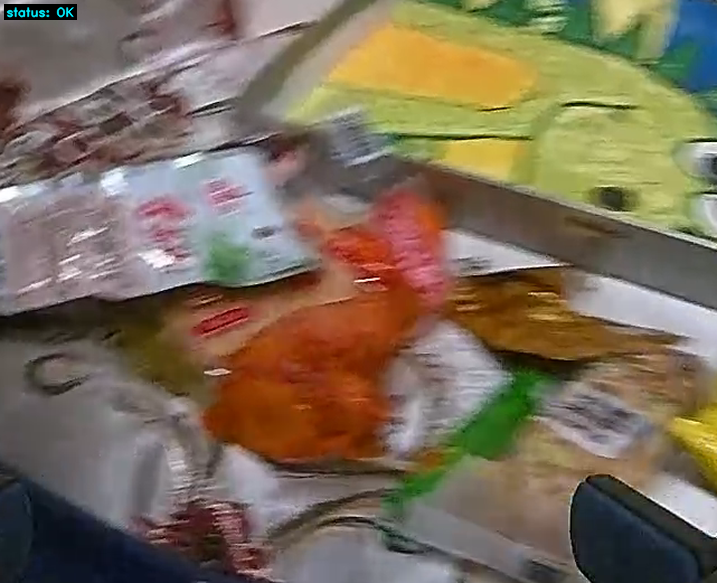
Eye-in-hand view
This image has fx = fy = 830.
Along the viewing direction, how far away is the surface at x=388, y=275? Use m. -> Around 0.273 m
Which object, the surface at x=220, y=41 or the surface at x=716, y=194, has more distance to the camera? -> The surface at x=220, y=41
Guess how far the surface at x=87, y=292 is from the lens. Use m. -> Around 0.288 m
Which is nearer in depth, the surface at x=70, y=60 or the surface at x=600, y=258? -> The surface at x=600, y=258
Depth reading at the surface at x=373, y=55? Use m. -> Around 0.486 m
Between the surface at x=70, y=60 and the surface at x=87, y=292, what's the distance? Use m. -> Around 0.202 m
